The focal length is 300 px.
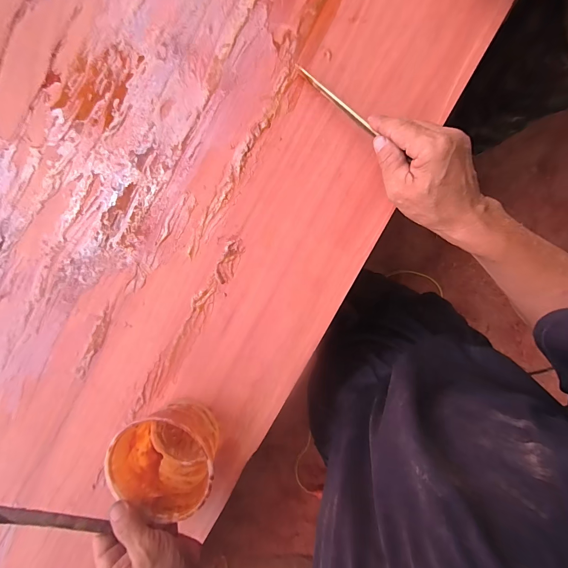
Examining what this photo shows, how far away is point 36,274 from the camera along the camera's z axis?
1.285 feet

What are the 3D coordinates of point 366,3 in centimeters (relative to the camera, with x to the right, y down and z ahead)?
(9.4, -31.9, 34.3)

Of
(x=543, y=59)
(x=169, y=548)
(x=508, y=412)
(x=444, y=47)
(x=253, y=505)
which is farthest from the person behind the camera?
(x=253, y=505)

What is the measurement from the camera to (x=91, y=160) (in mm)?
380

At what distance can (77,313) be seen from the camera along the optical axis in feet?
1.290

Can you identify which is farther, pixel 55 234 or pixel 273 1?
pixel 55 234

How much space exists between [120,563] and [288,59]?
1.845 ft

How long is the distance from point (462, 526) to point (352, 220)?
0.285 m

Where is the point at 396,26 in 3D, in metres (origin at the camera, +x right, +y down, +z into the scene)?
(0.128, -0.293, 0.343)

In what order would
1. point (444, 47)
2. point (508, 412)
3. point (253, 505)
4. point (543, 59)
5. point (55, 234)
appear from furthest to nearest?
point (253, 505), point (543, 59), point (55, 234), point (444, 47), point (508, 412)

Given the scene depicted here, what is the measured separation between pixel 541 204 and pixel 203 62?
1.468 metres

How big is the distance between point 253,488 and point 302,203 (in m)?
1.309

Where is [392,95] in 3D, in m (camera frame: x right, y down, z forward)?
(0.125, -0.217, 0.348)

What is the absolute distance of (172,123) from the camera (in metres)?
0.370

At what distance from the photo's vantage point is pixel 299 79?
353 millimetres

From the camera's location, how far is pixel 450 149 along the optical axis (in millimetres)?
269

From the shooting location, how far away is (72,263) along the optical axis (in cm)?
38.7

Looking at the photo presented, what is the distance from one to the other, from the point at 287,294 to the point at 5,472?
46.4 cm

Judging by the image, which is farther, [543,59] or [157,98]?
[543,59]

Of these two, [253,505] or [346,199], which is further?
[253,505]

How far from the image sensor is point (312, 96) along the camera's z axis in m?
0.354

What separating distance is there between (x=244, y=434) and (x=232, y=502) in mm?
1113
